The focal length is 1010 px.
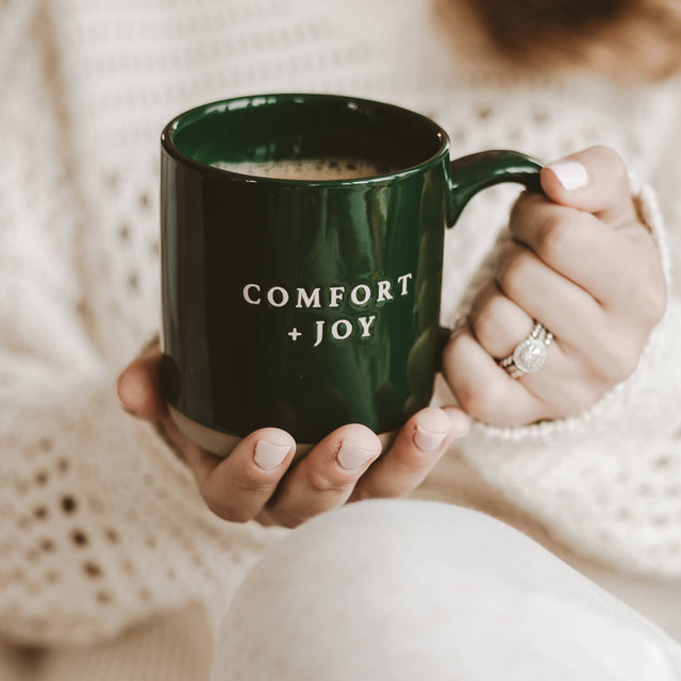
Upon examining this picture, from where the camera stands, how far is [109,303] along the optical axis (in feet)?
2.29

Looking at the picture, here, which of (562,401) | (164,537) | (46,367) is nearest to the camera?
(562,401)

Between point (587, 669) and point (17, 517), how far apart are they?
40cm

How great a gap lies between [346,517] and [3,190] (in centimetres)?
45

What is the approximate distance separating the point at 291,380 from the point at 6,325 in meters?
0.37

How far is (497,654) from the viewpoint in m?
0.29

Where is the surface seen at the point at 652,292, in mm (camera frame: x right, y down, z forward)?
(135, -21, 440)

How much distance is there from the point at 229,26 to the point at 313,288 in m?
0.44

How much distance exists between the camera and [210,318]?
36 cm

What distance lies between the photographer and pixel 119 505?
556 millimetres

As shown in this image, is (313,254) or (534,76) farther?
(534,76)

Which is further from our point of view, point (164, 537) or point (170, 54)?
point (170, 54)

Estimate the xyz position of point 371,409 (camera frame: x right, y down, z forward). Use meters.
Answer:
(0.01, 0.03, 0.39)

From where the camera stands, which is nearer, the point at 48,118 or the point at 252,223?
the point at 252,223

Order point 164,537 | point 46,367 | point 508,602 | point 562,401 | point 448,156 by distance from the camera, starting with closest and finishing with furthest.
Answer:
point 508,602, point 448,156, point 562,401, point 164,537, point 46,367

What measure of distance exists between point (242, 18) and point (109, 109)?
12 cm

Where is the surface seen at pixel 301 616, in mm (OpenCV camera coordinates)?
(-12, 85, 312)

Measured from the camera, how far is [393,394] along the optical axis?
389mm

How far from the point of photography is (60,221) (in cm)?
71

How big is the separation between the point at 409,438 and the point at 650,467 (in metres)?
0.23

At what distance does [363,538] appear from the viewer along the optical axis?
325mm

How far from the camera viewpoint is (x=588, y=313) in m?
0.42

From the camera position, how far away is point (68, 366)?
0.69m
